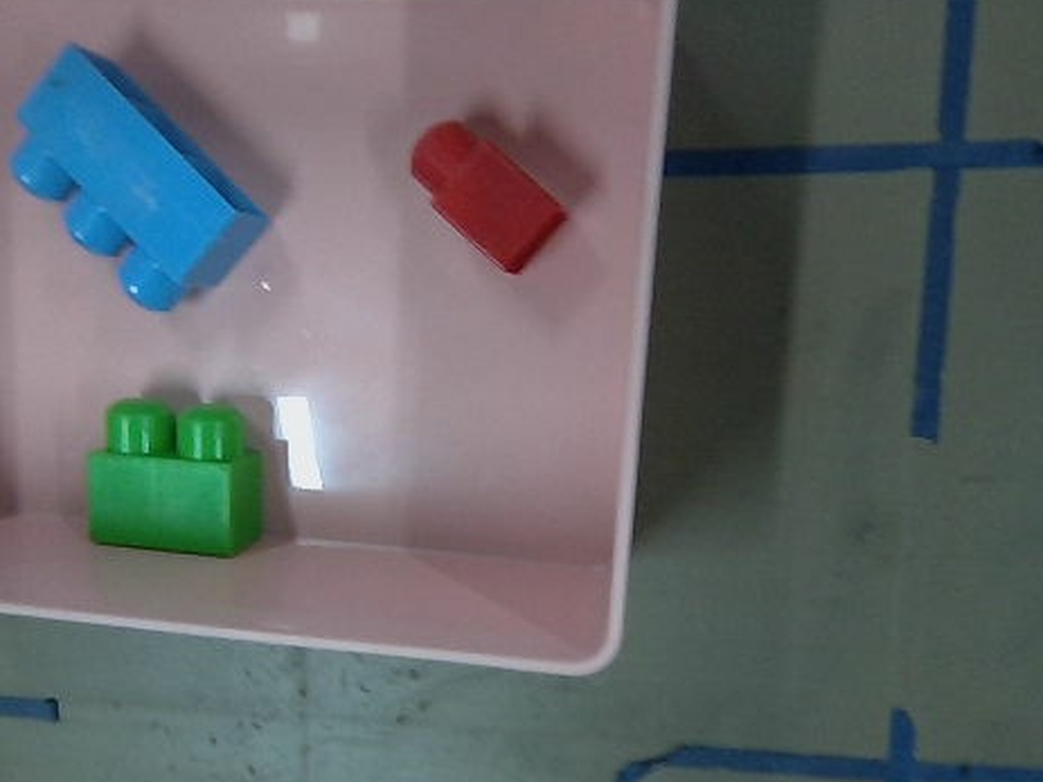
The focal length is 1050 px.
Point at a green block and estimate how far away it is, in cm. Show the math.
Location: (172, 485)
Opposite edges: (88, 470), (263, 484)
Span in pixels = √((263 − 88)² + (484 − 470)²) = 176 px
Physical span ≈ 6.9 cm
Depth = focal length × physical span / span in pixels = 1050 × 6.9 / 176 = 41.2 cm
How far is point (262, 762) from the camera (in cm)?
47.1
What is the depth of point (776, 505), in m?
0.410
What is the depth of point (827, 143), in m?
0.384
